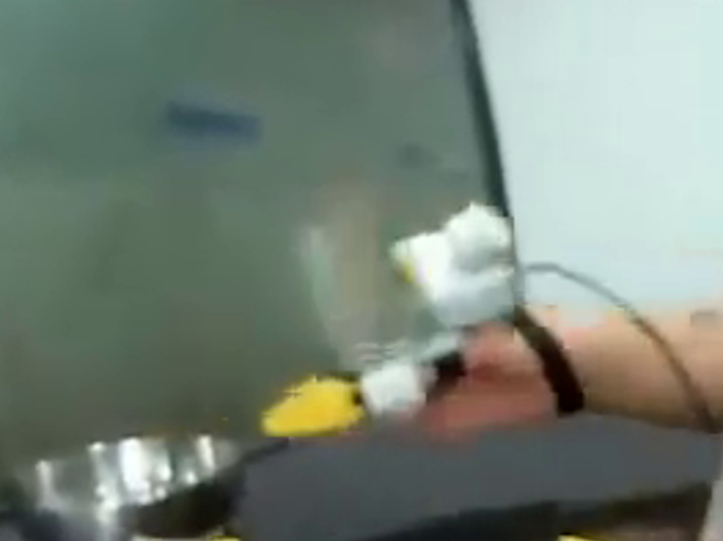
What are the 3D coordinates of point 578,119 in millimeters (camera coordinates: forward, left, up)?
(1585, -631, 445)

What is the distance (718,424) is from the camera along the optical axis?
323mm

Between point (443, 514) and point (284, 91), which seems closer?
point (443, 514)

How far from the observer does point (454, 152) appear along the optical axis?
1605 millimetres

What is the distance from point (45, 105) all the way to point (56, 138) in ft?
0.181

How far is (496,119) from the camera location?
175.6 centimetres

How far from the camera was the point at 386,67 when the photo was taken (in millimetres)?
1410

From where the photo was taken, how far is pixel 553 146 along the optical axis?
5.384 ft

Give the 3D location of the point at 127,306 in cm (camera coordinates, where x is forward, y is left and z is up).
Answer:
(83.9, 35.7, -5.4)

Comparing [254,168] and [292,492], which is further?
[254,168]

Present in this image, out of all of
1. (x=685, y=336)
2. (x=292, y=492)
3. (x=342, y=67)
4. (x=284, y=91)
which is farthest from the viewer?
(x=342, y=67)

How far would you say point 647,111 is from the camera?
56.97 inches

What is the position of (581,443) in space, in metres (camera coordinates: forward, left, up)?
(0.592, -0.241, -0.192)

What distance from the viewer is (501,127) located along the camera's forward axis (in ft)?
5.731

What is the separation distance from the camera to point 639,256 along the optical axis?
1508 mm

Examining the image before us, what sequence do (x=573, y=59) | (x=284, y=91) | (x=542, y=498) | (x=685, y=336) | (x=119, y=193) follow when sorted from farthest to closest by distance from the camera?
(x=573, y=59) → (x=284, y=91) → (x=119, y=193) → (x=542, y=498) → (x=685, y=336)

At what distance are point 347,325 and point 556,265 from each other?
78.1 centimetres

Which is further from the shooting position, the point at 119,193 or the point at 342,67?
the point at 342,67

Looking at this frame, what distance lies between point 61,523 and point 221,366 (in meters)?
0.618

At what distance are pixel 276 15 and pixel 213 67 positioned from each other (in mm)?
233

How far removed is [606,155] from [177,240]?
3.966 ft

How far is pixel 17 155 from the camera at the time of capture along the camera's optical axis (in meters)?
0.723

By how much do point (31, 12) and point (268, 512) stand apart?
79.7 cm
